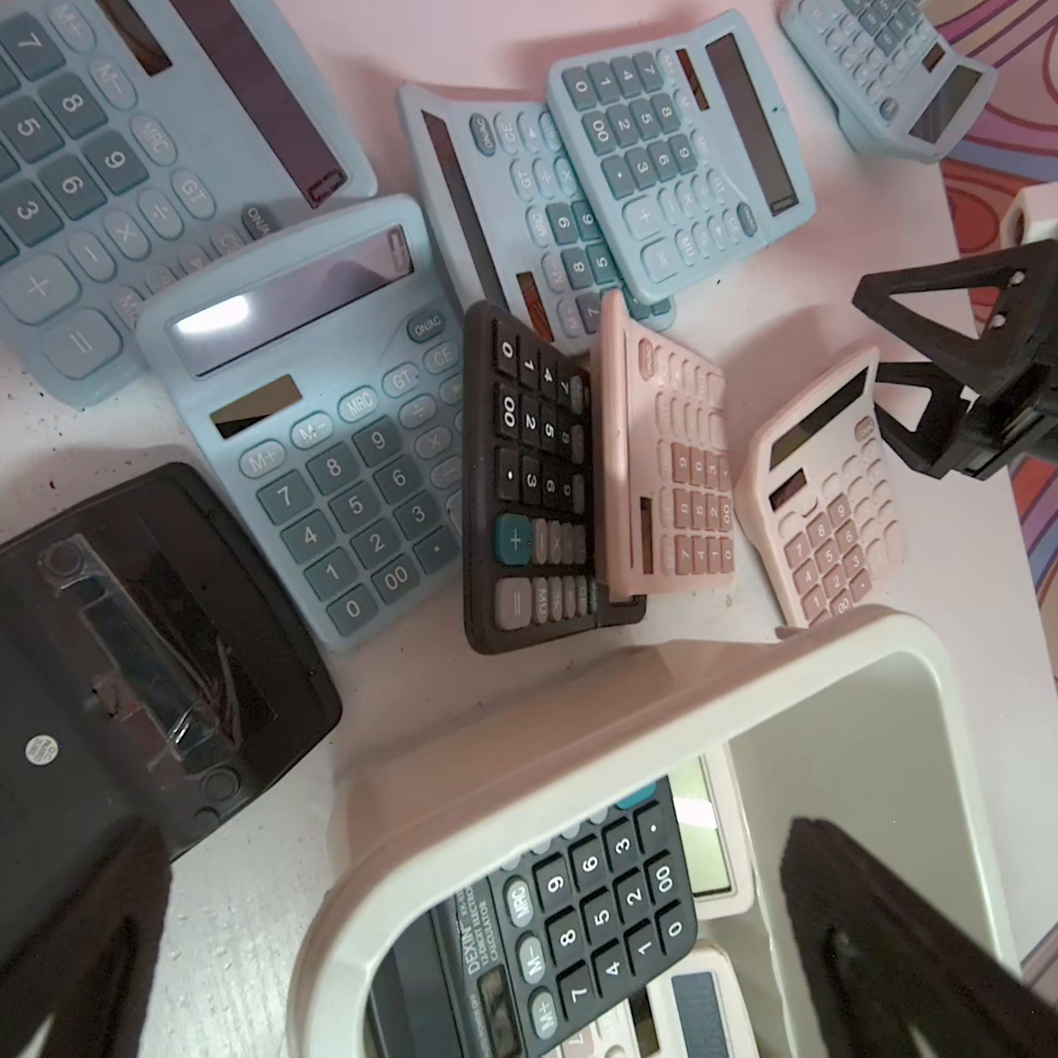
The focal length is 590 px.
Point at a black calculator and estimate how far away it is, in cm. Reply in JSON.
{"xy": [534, 597], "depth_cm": 22.2}
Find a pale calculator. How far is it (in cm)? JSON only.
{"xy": [670, 526], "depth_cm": 27.8}
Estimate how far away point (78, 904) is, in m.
0.073
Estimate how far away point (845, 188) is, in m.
0.419
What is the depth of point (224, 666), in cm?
21.3
